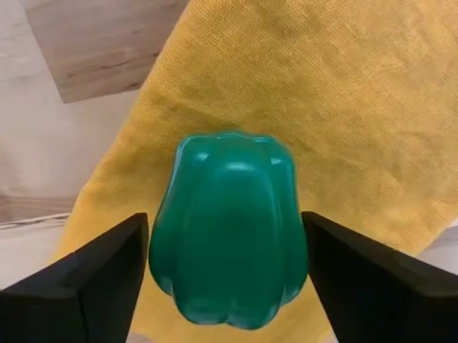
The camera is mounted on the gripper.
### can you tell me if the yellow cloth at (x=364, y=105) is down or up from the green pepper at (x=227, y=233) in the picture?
Up

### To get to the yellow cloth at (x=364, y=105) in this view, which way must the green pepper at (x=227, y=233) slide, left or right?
Right

